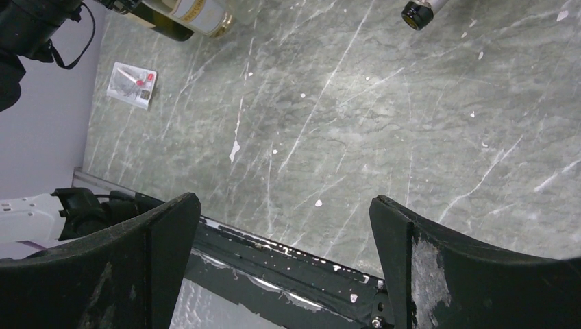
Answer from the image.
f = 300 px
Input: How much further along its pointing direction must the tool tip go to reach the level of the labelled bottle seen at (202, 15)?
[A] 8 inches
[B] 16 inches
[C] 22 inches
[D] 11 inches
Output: B
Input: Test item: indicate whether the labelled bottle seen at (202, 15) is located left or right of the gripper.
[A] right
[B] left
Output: B
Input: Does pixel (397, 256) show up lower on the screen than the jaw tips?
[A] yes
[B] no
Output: A
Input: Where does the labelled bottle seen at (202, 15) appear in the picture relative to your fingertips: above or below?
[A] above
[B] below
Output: A
